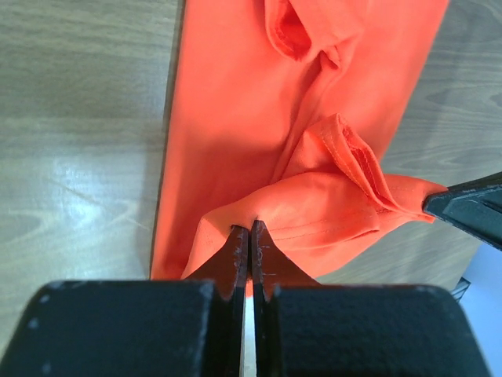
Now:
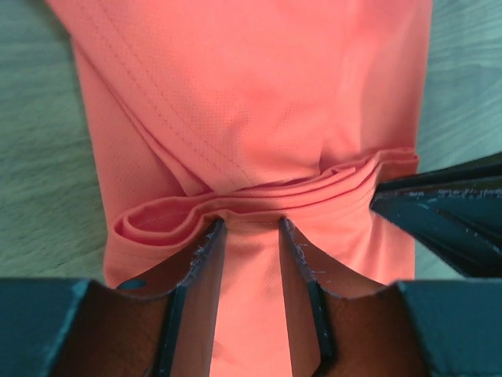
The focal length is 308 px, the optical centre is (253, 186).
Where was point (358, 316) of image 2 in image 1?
on the gripper
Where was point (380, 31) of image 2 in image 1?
out of view
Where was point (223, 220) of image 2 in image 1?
moved
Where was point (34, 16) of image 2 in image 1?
out of view
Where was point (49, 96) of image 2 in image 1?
out of view
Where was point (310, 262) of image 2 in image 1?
on the gripper
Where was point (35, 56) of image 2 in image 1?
out of view
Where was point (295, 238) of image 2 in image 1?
on the gripper
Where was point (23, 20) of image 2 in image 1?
out of view
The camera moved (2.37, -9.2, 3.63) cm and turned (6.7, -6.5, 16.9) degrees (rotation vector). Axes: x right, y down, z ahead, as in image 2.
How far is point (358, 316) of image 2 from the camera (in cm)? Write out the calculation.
In image 1: it moves with the camera, so can't triangulate
Depth ≈ 4.8 cm
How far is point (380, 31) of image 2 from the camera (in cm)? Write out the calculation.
In image 1: out of view, so can't triangulate
Depth ≈ 17.9 cm
